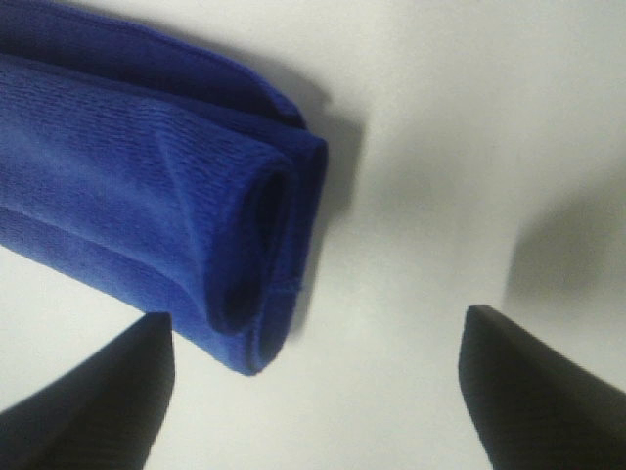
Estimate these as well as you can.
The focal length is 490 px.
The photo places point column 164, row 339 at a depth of 11.3 centimeters.
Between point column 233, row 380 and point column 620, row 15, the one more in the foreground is point column 620, row 15.
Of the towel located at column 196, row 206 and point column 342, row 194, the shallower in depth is the towel located at column 196, row 206.
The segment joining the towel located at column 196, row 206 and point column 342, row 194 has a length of 4.8 centimeters.
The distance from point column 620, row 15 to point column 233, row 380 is 17.0 centimeters.
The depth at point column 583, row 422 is 7.2 centimeters.
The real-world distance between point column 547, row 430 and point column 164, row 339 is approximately 8.0 centimeters.
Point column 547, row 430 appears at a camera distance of 8.2 centimeters.
